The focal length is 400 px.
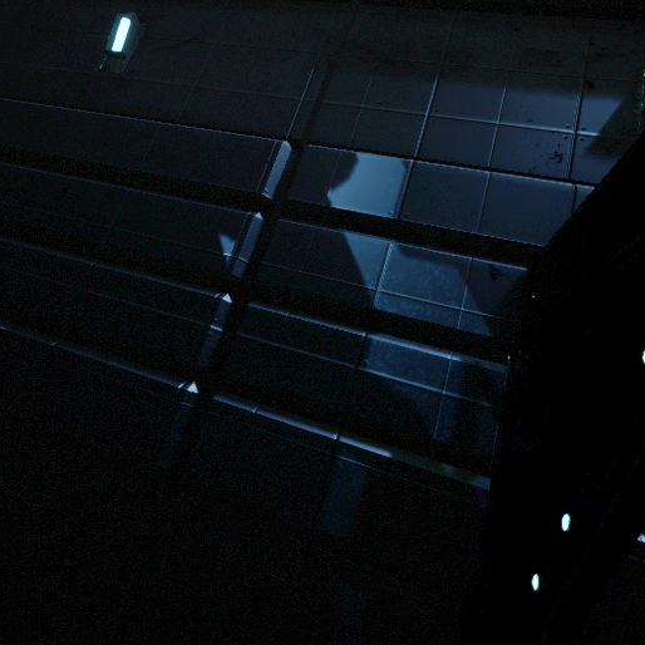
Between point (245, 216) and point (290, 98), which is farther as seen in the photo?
point (290, 98)

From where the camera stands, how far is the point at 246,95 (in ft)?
16.0

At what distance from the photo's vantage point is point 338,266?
3850mm

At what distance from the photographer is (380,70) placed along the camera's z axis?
4706 mm

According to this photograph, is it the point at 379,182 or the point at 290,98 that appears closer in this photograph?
the point at 379,182

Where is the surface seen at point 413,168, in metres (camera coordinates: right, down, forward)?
(0.92, -1.56, 4.04)

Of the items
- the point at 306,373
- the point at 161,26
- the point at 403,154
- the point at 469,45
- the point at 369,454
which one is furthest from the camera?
the point at 161,26

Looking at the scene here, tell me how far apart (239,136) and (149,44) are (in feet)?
8.16

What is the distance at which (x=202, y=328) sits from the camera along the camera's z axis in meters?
3.86

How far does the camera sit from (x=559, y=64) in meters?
4.40

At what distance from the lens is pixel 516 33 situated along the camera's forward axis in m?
4.60

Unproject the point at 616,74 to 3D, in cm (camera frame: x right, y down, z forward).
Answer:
(314, -265, 427)

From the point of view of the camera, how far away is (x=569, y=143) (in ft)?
13.5

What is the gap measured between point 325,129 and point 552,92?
97.9 inches

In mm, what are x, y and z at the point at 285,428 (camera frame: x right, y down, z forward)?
(-323, 910, 3501)

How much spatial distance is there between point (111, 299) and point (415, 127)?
3785 mm

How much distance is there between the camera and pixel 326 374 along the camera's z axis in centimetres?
358

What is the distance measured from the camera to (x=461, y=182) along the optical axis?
393cm

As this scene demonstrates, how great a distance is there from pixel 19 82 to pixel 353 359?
633cm

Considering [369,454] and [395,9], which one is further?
[395,9]

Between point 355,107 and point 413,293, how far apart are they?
248 centimetres

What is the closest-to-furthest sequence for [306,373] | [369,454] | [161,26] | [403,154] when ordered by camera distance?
[369,454] < [306,373] < [403,154] < [161,26]

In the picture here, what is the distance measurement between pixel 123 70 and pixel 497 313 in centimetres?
573
